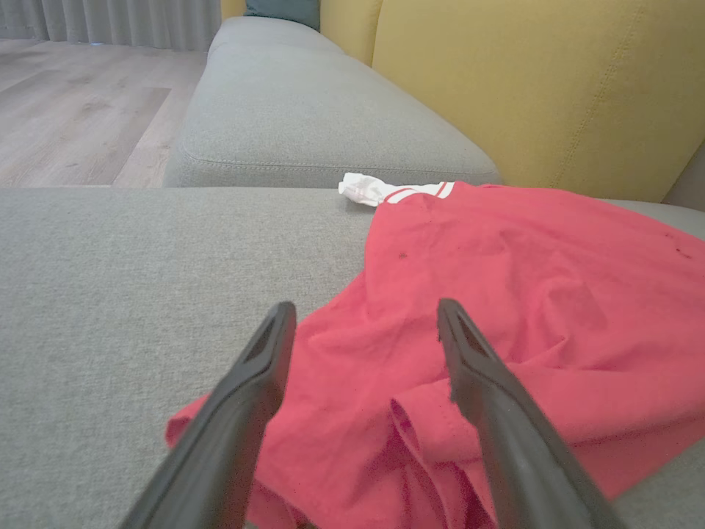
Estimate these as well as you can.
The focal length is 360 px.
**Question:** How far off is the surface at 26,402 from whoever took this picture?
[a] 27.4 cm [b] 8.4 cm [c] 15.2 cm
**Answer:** c

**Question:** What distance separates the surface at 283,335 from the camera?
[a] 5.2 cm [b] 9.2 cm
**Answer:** b

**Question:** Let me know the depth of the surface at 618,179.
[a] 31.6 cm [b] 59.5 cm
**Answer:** b

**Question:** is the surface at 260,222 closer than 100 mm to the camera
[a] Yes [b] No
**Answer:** b

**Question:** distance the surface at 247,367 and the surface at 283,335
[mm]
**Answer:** 14 mm

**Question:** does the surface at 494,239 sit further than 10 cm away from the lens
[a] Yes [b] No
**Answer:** a

